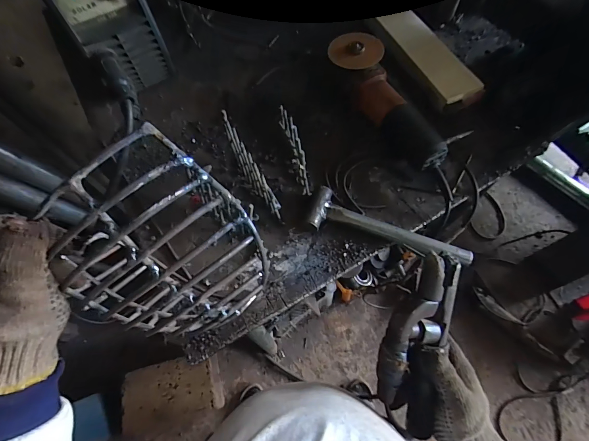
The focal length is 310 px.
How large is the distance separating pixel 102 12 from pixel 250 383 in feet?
3.882

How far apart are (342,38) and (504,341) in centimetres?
122.4

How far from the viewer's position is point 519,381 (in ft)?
3.790

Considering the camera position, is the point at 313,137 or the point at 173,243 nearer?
the point at 173,243

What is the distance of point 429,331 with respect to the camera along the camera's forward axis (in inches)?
13.54

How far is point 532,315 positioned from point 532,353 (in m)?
0.150

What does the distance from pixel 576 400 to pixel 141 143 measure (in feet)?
5.264

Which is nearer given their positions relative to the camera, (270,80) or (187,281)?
(187,281)

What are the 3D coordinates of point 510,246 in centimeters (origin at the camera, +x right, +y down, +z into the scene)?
(94.3, 11.2, 137.0)

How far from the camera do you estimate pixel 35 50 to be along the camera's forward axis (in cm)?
85.2

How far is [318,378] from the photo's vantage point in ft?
3.874

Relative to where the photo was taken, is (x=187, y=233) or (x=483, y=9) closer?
(x=187, y=233)

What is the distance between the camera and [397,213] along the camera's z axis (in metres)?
0.497

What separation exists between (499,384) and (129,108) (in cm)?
144.6

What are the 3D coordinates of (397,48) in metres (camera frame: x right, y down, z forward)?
(0.198, -0.331, 0.605)

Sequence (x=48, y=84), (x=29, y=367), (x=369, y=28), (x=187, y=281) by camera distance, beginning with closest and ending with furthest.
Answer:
(x=29, y=367) < (x=187, y=281) < (x=369, y=28) < (x=48, y=84)

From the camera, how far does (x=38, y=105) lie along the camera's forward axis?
93.2cm

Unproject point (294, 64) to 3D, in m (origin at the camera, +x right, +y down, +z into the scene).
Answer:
(0.000, -0.321, 0.646)

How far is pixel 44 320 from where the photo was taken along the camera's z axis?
22.4 centimetres

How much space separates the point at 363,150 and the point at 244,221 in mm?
351

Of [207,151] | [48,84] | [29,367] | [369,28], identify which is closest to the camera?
[29,367]

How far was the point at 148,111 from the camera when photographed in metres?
0.599

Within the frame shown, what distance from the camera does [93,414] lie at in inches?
41.65
